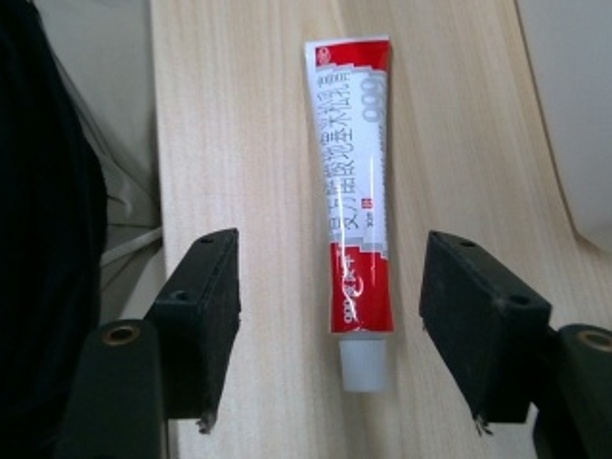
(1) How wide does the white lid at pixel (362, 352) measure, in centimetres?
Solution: 1.3cm.
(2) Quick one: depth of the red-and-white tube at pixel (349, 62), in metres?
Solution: 0.163m.
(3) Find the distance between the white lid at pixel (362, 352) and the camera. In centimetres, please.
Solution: 13.2cm.
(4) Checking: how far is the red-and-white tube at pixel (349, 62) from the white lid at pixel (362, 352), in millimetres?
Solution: 110mm.
